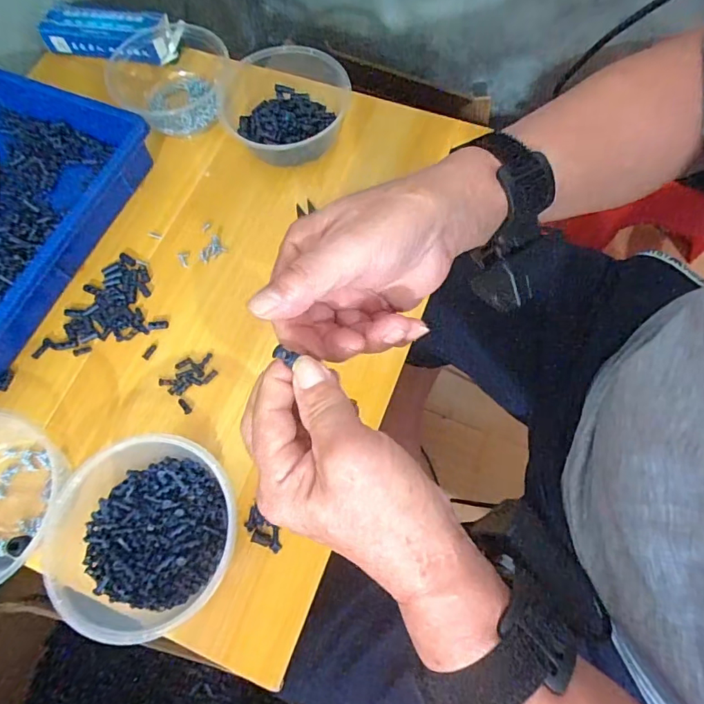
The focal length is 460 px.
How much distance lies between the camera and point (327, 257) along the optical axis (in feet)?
0.725

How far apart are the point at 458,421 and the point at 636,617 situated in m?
0.647

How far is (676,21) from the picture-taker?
0.671 m

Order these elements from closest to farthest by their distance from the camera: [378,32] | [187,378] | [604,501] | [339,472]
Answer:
1. [339,472]
2. [604,501]
3. [187,378]
4. [378,32]

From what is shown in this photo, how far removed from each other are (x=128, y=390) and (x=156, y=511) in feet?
0.397

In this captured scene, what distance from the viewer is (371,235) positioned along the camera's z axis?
8.69 inches

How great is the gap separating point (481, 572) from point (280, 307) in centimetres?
15.4

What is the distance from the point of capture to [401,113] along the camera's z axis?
1.739 feet

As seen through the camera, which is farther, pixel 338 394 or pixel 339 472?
pixel 338 394

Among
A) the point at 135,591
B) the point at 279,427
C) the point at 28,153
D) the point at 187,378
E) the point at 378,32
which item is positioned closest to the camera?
the point at 279,427

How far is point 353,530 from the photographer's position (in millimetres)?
199

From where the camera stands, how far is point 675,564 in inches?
9.08

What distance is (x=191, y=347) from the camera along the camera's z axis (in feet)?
1.488

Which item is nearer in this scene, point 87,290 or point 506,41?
point 87,290

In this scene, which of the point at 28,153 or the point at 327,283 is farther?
the point at 28,153

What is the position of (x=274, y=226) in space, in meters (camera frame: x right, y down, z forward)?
(-0.084, -0.137, 0.499)

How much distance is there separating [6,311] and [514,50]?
0.829 m

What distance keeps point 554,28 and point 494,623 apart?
0.864 meters

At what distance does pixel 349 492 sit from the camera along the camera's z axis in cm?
19.9

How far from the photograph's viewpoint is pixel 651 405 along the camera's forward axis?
26.6cm

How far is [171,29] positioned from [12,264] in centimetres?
32.3

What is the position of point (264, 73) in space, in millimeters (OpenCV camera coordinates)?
(-106, -336, 549)

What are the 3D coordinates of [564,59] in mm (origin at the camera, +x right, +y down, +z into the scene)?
(373, -512, 787)
